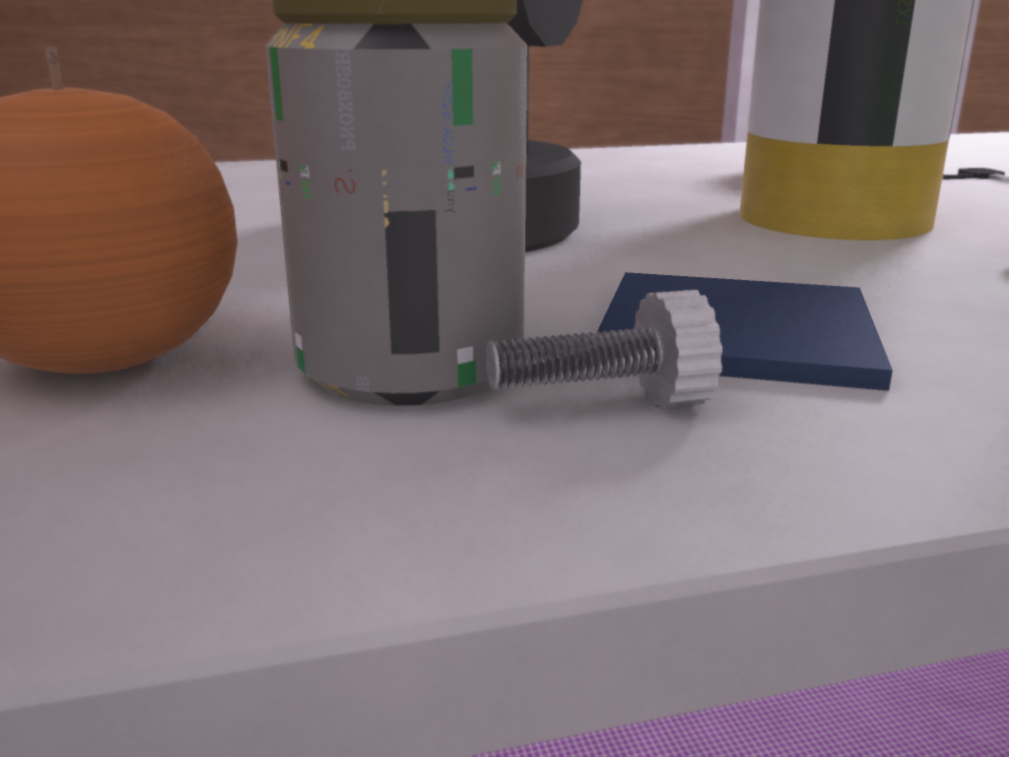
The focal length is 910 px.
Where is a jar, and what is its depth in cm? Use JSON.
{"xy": [400, 191], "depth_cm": 20.5}
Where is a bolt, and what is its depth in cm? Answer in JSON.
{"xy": [653, 350], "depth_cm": 22.0}
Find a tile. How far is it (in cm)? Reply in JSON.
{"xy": [775, 328], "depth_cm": 26.9}
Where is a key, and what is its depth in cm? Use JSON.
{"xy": [984, 173], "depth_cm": 54.1}
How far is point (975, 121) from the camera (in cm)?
232.1
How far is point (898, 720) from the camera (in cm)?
129.4
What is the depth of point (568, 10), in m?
0.378
